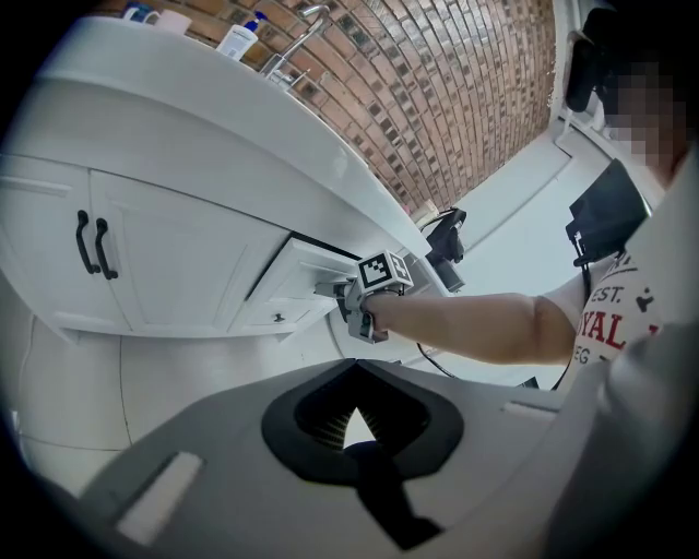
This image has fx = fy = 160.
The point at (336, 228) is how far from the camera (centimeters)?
Close to 29.9 cm.

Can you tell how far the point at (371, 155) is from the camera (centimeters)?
Around 76.9 cm.

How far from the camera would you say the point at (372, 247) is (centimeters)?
40.0 cm or so.

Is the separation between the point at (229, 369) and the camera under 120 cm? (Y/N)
Y

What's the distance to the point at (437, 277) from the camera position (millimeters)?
Somewhere near 744 mm.

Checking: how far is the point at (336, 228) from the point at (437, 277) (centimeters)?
About 63.4 cm, straight-line.

